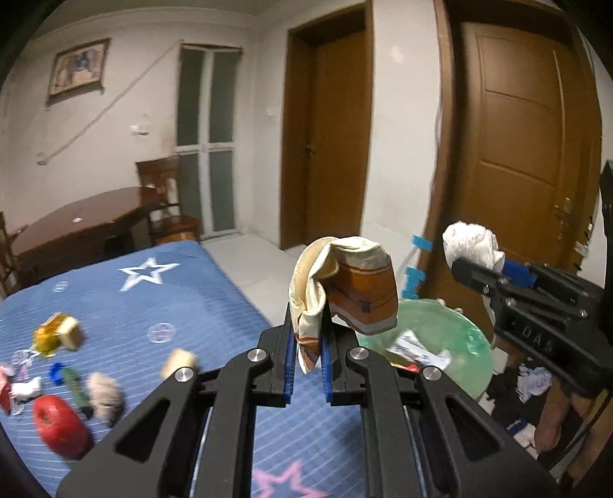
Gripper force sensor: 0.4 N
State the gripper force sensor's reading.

0.4 N

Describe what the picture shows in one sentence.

A black gripper holds a crumpled cream, orange and brown item above a bed with a blue star-patterned cover and scattered small objects, while another gripper holds something white near a green tub.

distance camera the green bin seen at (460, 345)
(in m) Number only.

0.34

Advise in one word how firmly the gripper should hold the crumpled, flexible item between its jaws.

Gently

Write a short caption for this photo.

Two grippers tidying up in a bedroom

